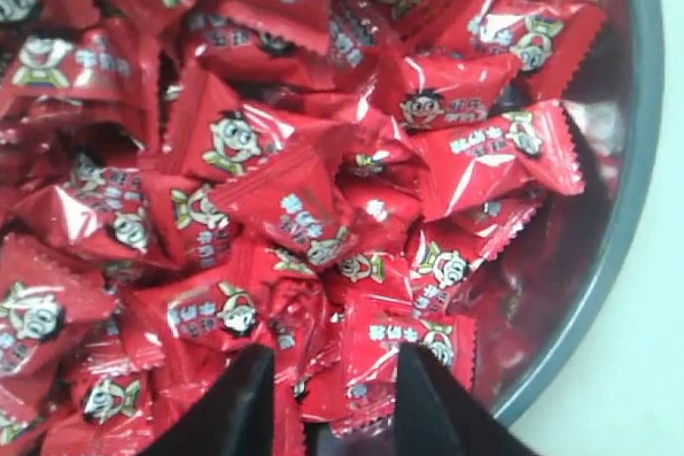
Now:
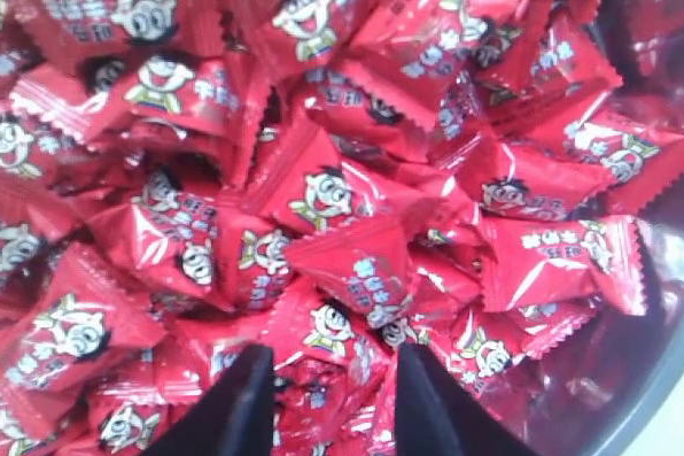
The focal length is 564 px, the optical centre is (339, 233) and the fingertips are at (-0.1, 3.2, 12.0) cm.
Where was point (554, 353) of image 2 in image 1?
[509, 250]
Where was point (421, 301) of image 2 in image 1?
[369, 228]
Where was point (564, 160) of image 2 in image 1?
[473, 58]
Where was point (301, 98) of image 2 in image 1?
[190, 48]
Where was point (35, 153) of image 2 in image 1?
out of view
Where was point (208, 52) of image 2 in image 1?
[84, 22]
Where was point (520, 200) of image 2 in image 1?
[438, 109]
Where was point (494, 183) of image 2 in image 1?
[408, 98]
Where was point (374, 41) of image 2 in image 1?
out of view
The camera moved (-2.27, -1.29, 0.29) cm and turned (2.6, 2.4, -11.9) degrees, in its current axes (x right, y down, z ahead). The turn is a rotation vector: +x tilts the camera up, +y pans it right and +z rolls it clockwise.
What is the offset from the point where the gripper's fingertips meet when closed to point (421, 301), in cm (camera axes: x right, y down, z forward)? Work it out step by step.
Same point in image 1: (369, 228)
Lens distortion: small
With the camera's turn undone = (369, 228) rotated by (-2.6, -2.4, 11.9) degrees = (343, 257)
Parallax in x = 343 - 421 = -78 px
Pixels from centre = 343 - 339 = 4 px
Depth = (focal length * move right - pixels from centre * move ahead) / parallax = (564 * (-2.27) - 4 * 0.29) / (-78) = (-1280.28 - 1.16) / (-78) = -1281.44 / (-78) = 16.4 cm
Right of the camera = (x - centre x) * depth / focal length = (421 - 339) * 16.4 / 564 = 2.4 cm
Down from the camera = (y - centre y) * depth / focal length = (301 - 233) * 16.4 / 564 = 2.0 cm
From the fingertips = (right, down, depth) - fingertips = (2.4, 2.0, 16.4) - (-0.1, 3.2, 12.0) = (2.5, -1.2, 4.4) cm
Between the fingers? no
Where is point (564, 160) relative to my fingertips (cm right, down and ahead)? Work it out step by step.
Same point in image 1: (473, 58)
Lens distortion: small
With the camera's turn undone = (473, 58) rotated by (-2.6, -2.4, 11.9) degrees = (477, 115)
Parallax in x = 477 - 564 = -87 px
Pixels from centre = 477 - 339 = 138 px
Depth = (focal length * move right - pixels from centre * move ahead) / parallax = (564 * (-2.27) - 138 * 0.29) / (-87) = (-1280.28 - 40.02) / (-87) = -1320.3 / (-87) = 15.2 cm
Right of the camera = (x - centre x) * depth / focal length = (564 - 339) * 15.2 / 564 = 6.1 cm
Down from the camera = (y - centre y) * depth / focal length = (160 - 233) * 15.2 / 564 = -2.0 cm
From the fingertips = (right, down, depth) - fingertips = (6.1, -2.0, 15.2) - (-0.1, 3.2, 12.0) = (6.2, -5.2, 3.2) cm
Between the fingers? no
